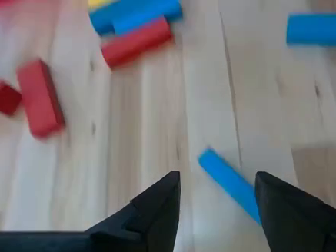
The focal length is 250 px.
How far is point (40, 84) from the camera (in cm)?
25.7
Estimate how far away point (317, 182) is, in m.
0.198
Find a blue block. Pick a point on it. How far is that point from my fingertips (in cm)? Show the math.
Where the fingertips would meet: at (220, 183), depth ≈ 11.0 cm
Blue block: at (229, 185), depth ≈ 18.4 cm
Ahead = object depth - fingertip depth = 18.4 - 11.0 = 7.4 cm
Right of the fingertips ≈ 1.4 cm
Down from the fingertips ≈ 1.4 cm
Straight-line distance = sqrt(ahead^2 + right^2 + down^2) = sqrt(7.4^2 + 1.4^2 + 1.4^2) = 7.7 cm
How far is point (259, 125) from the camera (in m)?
0.221
